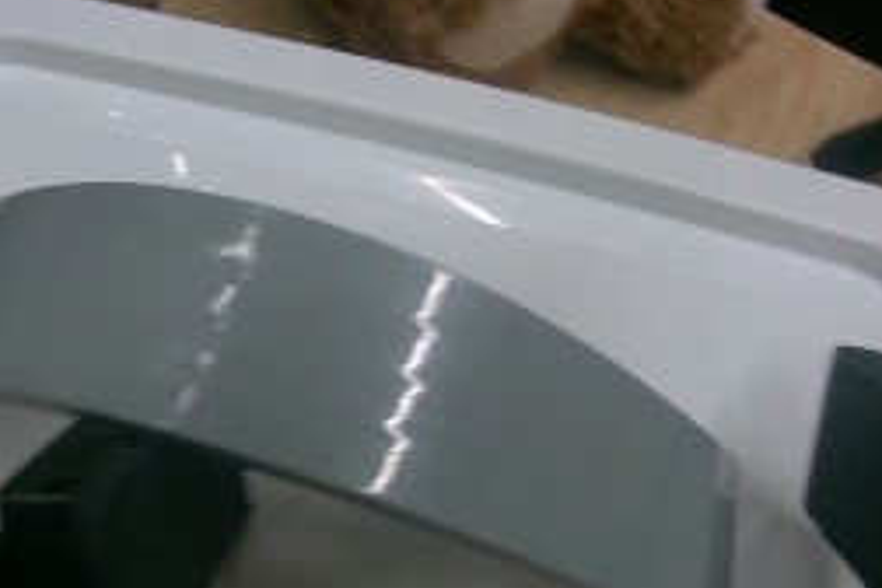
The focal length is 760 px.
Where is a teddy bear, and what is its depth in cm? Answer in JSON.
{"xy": [460, 8], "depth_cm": 23.8}
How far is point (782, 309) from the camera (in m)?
0.15
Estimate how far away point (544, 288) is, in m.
0.16
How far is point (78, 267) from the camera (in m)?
0.09
